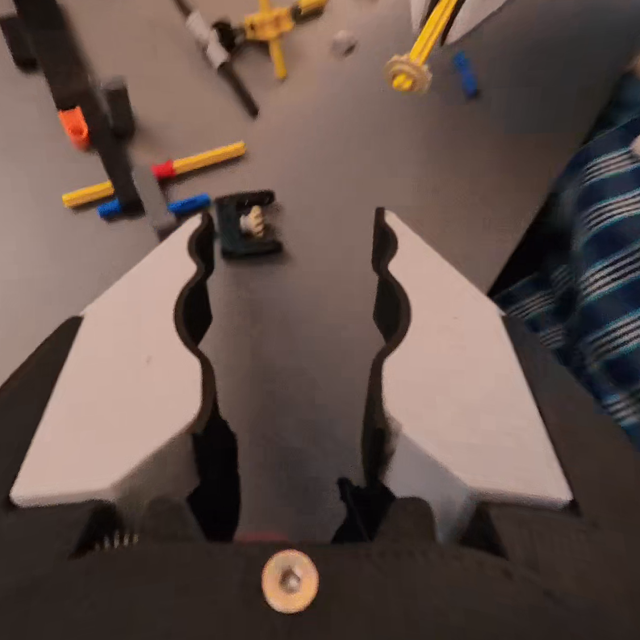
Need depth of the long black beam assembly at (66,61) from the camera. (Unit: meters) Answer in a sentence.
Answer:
The long black beam assembly at (66,61) lies at roughly 0.162 meters from the camera.
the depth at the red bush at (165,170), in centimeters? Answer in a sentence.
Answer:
Looking through the camera, the red bush at (165,170) is about 16.7 centimeters away.
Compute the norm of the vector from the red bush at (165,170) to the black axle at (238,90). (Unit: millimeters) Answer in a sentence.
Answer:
The distance separating the red bush at (165,170) and the black axle at (238,90) is roughly 49 millimeters.
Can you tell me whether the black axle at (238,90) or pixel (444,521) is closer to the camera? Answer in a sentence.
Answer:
Depth-wise, of the black axle at (238,90) and pixel (444,521), the nearer is pixel (444,521).
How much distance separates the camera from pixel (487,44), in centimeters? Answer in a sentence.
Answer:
Pixel (487,44) is at a depth of 23.2 centimeters.
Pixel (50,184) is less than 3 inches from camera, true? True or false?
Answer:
false
